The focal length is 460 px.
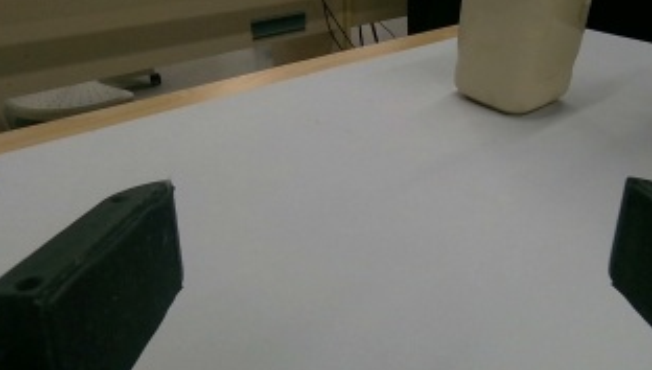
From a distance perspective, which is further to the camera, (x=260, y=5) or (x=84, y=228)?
(x=260, y=5)

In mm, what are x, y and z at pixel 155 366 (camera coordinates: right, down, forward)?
(-68, 73, 188)

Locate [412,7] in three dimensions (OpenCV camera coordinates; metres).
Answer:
(0.288, -0.590, 1.472)

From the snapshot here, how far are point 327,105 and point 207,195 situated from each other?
15.4 cm

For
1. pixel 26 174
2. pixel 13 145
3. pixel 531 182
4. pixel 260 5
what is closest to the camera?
pixel 531 182

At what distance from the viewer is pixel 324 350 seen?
19.1cm

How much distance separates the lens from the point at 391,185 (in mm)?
292

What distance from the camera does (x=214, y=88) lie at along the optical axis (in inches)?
18.55

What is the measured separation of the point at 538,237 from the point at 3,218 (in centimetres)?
30.8

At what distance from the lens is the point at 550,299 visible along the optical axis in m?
0.207

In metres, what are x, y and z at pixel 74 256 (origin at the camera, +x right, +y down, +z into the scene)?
(-0.036, 0.010, 0.066)

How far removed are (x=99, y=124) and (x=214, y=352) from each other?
1.026 ft

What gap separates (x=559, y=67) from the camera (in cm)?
35.6

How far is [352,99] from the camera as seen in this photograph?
0.409 m

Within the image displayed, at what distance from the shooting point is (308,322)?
0.203 metres

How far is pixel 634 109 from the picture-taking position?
0.372m

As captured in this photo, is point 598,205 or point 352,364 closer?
point 352,364

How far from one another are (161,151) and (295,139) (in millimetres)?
98

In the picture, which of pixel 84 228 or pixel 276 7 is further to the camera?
pixel 276 7

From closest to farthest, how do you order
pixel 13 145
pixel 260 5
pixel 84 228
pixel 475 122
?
pixel 84 228 → pixel 475 122 → pixel 13 145 → pixel 260 5

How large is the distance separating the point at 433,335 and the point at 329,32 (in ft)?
5.163

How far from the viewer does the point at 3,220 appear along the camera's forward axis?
273 mm

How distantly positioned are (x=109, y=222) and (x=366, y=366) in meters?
0.136
